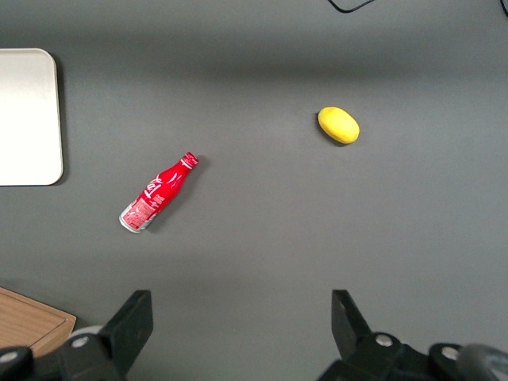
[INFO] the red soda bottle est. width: 0.048 m.
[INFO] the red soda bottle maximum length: 0.178 m.
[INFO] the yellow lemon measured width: 0.047 m.
